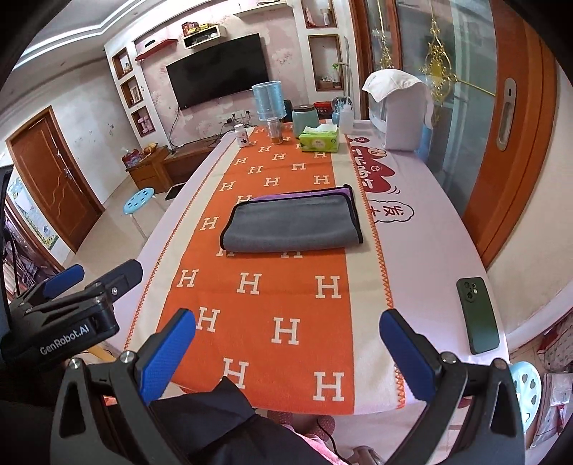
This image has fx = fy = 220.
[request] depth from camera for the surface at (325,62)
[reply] 158.6 cm
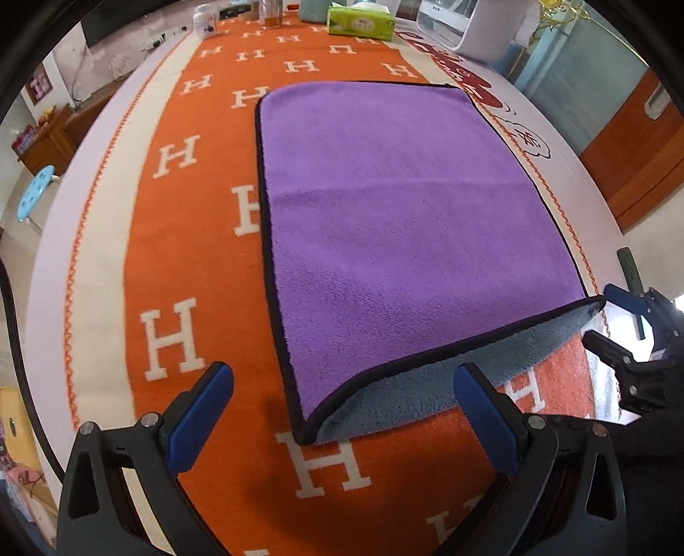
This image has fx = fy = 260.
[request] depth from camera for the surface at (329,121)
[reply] 21.3 cm
